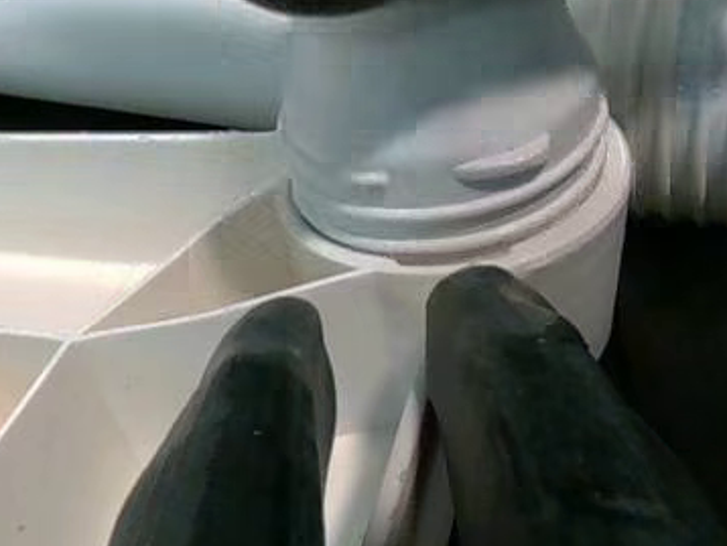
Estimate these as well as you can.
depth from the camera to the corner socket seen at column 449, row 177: 10.9cm
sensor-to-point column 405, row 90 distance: 10.2cm
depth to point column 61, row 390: 11.6cm
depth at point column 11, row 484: 10.6cm
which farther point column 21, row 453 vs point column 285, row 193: point column 285, row 193
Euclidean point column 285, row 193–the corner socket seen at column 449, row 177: 3.4cm
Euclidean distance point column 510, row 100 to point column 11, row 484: 8.0cm
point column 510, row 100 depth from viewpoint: 10.2cm
